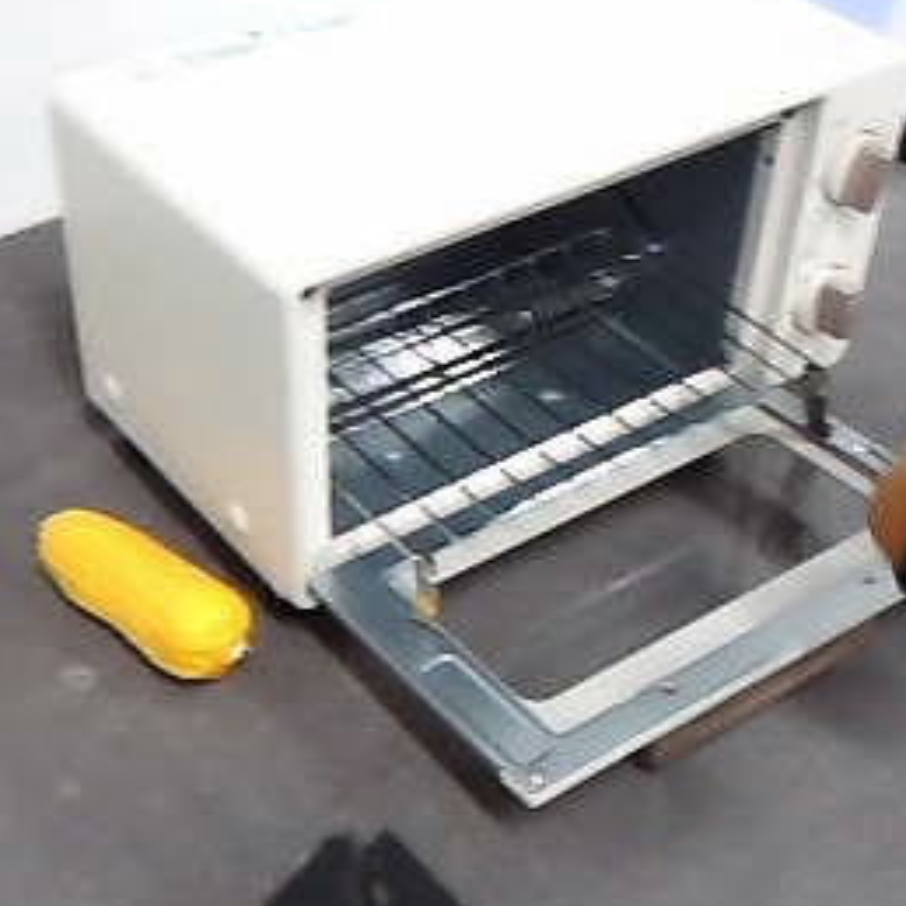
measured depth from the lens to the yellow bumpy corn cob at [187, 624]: 695 mm
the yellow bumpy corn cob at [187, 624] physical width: 43 mm
